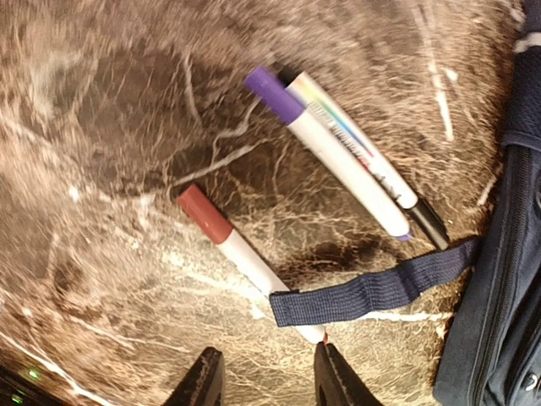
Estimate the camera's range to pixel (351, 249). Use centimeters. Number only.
16
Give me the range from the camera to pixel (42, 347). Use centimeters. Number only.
16
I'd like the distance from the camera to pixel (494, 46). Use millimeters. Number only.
138
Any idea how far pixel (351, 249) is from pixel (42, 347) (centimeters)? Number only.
23
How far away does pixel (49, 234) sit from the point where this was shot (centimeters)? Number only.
14
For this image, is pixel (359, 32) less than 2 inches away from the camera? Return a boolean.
false
